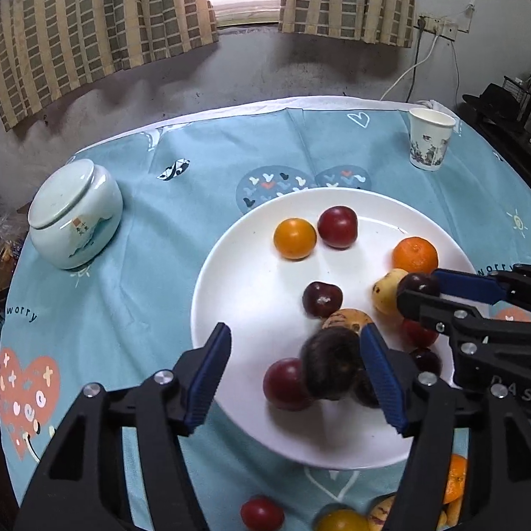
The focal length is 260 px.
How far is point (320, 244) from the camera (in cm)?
25.5
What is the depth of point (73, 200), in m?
0.191
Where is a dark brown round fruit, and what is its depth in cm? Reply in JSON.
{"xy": [321, 299], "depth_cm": 19.8}
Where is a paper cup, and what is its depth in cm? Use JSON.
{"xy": [430, 126], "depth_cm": 28.3}
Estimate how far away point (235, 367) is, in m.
0.181
